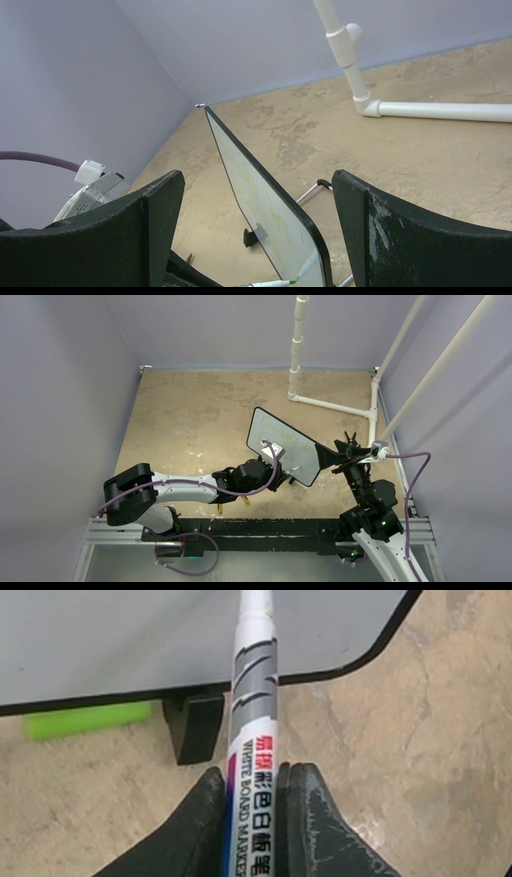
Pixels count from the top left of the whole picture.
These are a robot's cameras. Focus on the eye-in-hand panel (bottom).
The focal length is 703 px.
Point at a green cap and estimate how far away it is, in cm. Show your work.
Location: (89, 717)
Edges: (25, 728), (151, 713)
Size in the image = √((151 − 25)² + (728 − 713)²) = 127 px
Physical size ≈ 4.3 cm
Depth = focal length × physical size / size in the image = 703 × 4.3 / 127 = 23.8 cm
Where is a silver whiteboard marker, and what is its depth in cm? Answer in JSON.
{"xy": [254, 680], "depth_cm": 14.9}
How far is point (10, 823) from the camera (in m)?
0.229
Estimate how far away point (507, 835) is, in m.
0.298
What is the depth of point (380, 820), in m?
0.278
